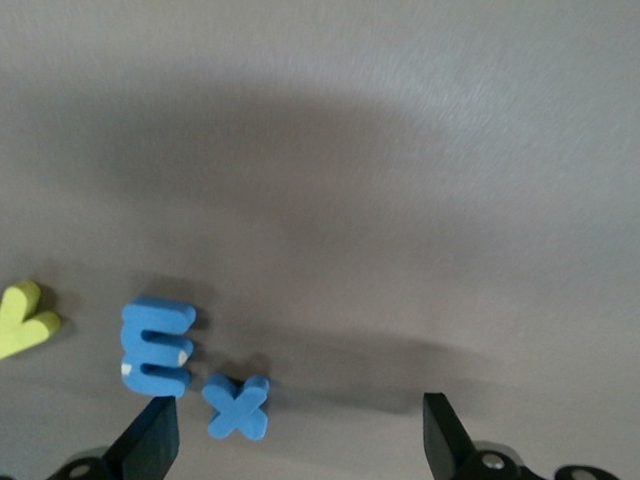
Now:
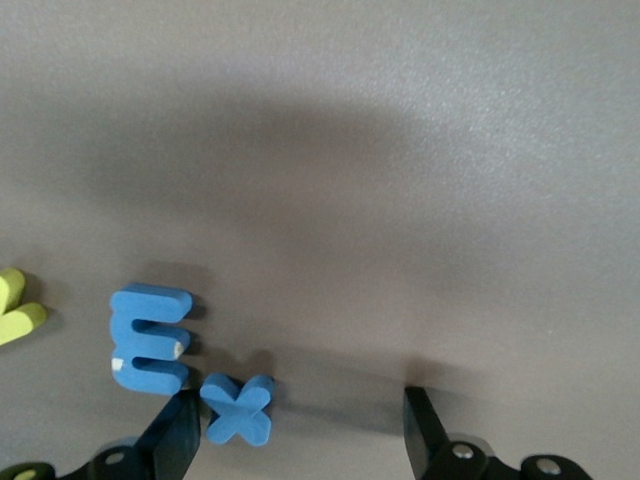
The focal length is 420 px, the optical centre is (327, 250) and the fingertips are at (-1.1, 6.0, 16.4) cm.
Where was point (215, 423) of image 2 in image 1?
[216, 419]
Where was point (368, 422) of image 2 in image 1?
[372, 403]
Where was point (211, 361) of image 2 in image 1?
[213, 364]
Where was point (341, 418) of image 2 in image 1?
[345, 402]
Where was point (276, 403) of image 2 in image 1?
[272, 400]
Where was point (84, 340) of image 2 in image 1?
[96, 345]
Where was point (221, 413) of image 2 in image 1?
[221, 410]
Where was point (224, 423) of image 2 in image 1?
[224, 419]
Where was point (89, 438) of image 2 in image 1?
[100, 434]
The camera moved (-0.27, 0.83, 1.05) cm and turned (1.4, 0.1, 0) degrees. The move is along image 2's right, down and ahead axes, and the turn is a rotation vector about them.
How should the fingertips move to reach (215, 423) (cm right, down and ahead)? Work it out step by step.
Match in image 1: (216, 419)
Lens distortion: small
Corrected for the turn = (216, 419) rotated by (-1.4, -0.1, 0) degrees = (214, 431)
Shift in y = 431 - 423 = 8 px, too small to triangulate
Depth ≈ 14.5 cm
Right of the camera = (x - centre x) * depth / focal length = (215 - 327) * 14.5 / 420 = -3.9 cm
Down from the camera = (y - centre y) * depth / focal length = (423 - 250) * 14.5 / 420 = 6.0 cm
From the fingertips = (right, down, depth) - fingertips = (-3.9, 6.0, 14.5) - (-1.1, 6.0, 16.4) = (-2.8, 0.0, -1.9) cm
Is that point where the fingertips would close? maybe
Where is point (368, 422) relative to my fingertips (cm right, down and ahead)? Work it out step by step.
Match in image 1: (372, 403)
Lens distortion: small
Corrected for the turn = (372, 403) rotated by (-1.4, -0.1, 0) degrees = (372, 415)
Shift in y = 415 - 422 = -7 px, too small to triangulate
Depth ≈ 15.0 cm
Right of the camera = (x - centre x) * depth / focal length = (368 - 327) * 15.0 / 420 = 1.5 cm
Down from the camera = (y - centre y) * depth / focal length = (422 - 250) * 15.0 / 420 = 6.1 cm
From the fingertips = (right, down, depth) - fingertips = (1.5, 6.1, 15.0) - (-1.1, 6.0, 16.4) = (2.6, 0.1, -1.4) cm
Is that point where the fingertips would close? maybe
